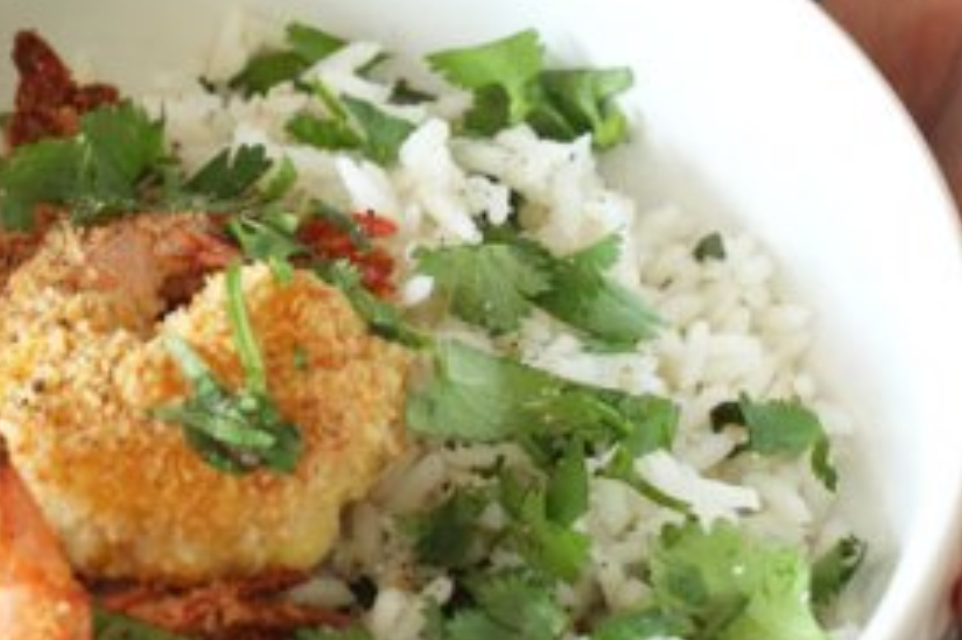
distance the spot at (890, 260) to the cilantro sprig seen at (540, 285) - 3.8 centimeters.
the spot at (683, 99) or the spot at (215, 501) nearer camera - The spot at (215, 501).
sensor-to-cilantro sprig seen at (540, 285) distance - 44.0 centimeters.
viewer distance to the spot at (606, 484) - 42.6 centimeters.
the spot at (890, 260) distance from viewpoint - 43.2 centimeters.
